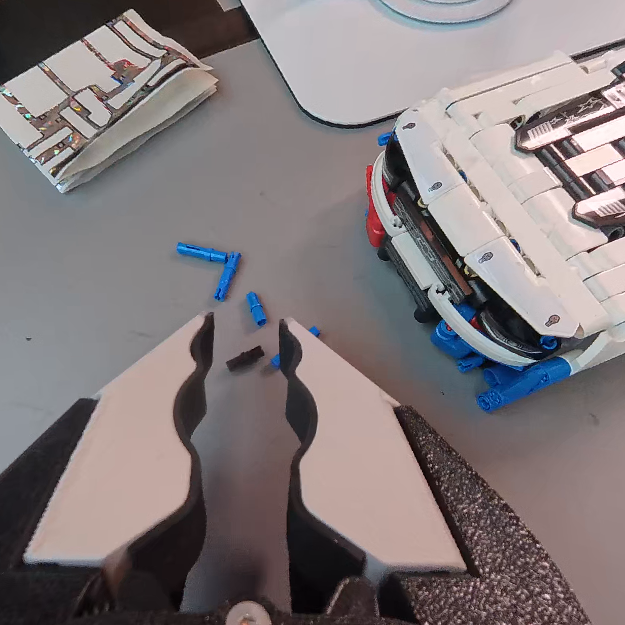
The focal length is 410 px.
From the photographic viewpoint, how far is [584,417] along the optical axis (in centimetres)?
17.1

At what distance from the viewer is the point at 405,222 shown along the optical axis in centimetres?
17.1

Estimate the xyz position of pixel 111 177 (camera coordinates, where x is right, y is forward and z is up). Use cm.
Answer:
(-10.5, 20.6, 6.8)

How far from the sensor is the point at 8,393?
151 millimetres

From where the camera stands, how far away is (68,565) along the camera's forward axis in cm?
5.3

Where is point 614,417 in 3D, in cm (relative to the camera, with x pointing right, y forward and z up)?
(11.2, 17.2, -4.2)

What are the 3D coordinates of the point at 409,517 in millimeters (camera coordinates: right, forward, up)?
(16, 69, -35)

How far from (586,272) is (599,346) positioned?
2.3cm

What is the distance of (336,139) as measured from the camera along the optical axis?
0.749 feet

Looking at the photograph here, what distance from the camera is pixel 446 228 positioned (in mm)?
157

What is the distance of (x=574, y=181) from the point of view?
0.157 meters

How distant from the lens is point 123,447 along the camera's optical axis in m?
0.075

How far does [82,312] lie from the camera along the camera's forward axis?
0.562ft
